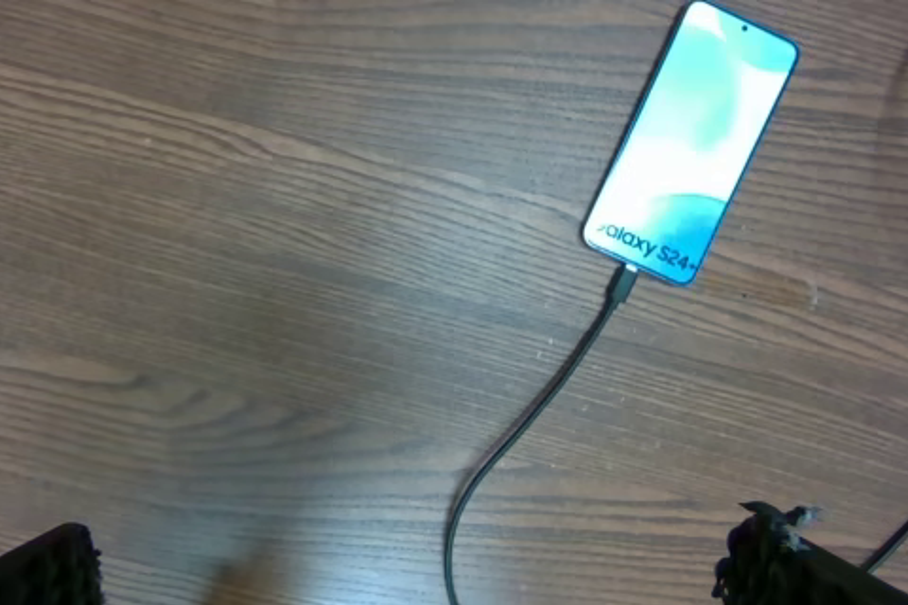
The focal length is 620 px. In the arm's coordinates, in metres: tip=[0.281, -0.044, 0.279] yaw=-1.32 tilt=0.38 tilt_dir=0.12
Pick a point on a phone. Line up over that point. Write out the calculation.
Phone: at (702, 116)
Going straight down, the gripper lands at: (368, 357)
Error right in the image ≈ 0.197 m
Error up in the image ≈ 0.148 m
Image right, in the arm's axes = (cos(yaw), sin(yaw)) = (cos(-1.32), sin(-1.32)) = (0.248, -0.969)
Image up, in the arm's axes = (-sin(yaw), cos(yaw)) = (0.969, 0.248)
Move = error right × image right + error up × image up = 0.197 × (0.248, -0.969) + 0.148 × (0.969, 0.248) = (0.192, -0.154) m
Goal = tip + move = (0.281, -0.044) + (0.192, -0.154) = (0.473, -0.198) m
Length of the move = √(0.192² + (-0.154)²) = 0.246 m
Lined up already (within 0.02 m)? 0.246 ≥ 0.02, so no
